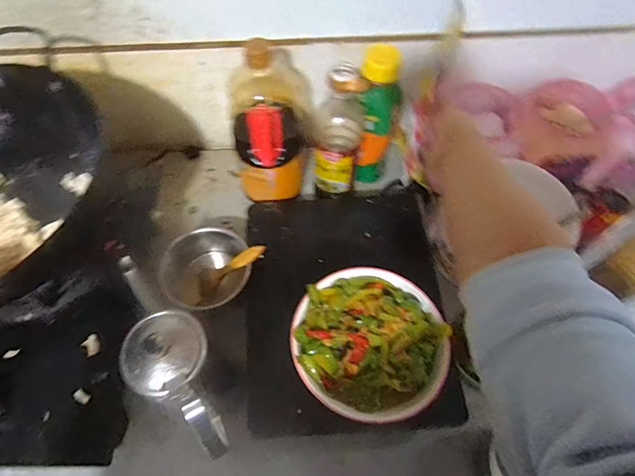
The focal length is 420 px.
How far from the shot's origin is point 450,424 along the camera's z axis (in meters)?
0.569

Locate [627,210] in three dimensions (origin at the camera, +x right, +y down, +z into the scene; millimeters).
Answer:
(491, -44, 702)

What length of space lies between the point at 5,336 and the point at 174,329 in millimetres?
270

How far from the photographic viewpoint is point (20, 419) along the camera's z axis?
469 millimetres

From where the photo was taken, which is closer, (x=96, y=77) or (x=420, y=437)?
(x=420, y=437)

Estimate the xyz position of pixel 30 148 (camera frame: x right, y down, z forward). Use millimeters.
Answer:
(-403, -126, 555)

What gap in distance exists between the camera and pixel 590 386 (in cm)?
25.6

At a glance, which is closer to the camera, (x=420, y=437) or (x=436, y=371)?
(x=436, y=371)

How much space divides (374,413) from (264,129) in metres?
0.398

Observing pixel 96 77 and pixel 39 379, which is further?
pixel 96 77

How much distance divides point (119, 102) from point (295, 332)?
0.507m

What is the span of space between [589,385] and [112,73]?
733 millimetres

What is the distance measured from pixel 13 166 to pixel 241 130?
0.321 meters

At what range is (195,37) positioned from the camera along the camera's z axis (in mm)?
636

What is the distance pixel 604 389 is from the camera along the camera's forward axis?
0.251 metres

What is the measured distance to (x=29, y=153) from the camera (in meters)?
0.555

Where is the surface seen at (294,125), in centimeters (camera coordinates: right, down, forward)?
(-3.8, -17.9, 66.1)

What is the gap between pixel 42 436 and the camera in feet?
1.499

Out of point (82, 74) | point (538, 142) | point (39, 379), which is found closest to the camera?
point (39, 379)

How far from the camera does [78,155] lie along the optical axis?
21.66 inches

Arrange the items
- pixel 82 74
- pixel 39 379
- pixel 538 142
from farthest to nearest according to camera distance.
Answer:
pixel 538 142 > pixel 82 74 > pixel 39 379

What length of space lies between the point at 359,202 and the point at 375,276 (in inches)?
6.89

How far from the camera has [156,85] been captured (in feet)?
2.273
